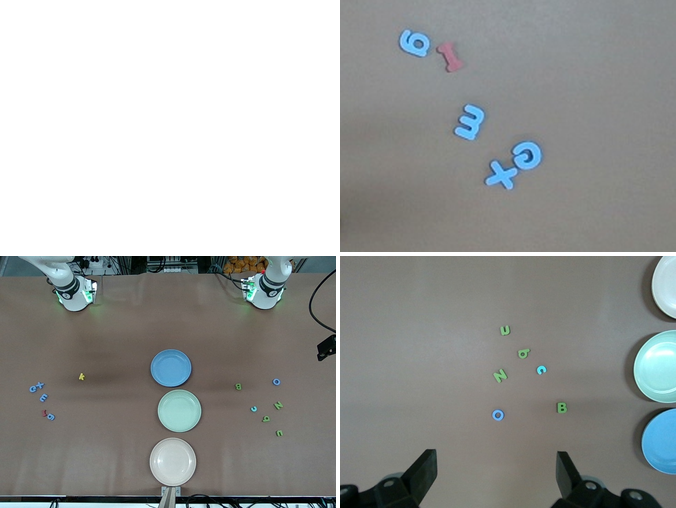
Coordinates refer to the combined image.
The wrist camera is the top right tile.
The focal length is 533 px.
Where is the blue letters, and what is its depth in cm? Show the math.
Location: (468, 121)
Opposite edges: (463, 139), (476, 105)
Apparent size = sqrt((476 - 463)^2 + (139 - 105)^2) = 36 px
Real size ≈ 4.1 cm
Distance = focal length * real size / apparent size = 533 * 4.1 / 36 = 60.7 cm
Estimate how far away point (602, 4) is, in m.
0.607
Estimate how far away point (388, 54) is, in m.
0.609
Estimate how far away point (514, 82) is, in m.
0.615
